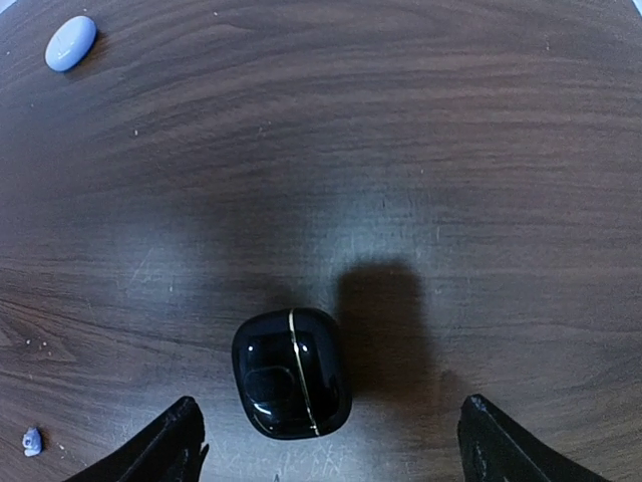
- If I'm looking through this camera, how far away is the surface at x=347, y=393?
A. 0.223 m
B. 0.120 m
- B. 0.120 m
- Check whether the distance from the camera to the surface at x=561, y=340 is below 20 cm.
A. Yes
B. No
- A. Yes
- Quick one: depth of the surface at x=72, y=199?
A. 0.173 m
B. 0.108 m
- A. 0.173 m
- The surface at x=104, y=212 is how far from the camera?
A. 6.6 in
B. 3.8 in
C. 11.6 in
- A. 6.6 in
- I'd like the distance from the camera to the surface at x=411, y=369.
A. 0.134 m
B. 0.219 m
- A. 0.134 m
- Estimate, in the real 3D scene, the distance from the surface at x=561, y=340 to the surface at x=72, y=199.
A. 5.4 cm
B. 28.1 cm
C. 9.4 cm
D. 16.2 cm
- B. 28.1 cm
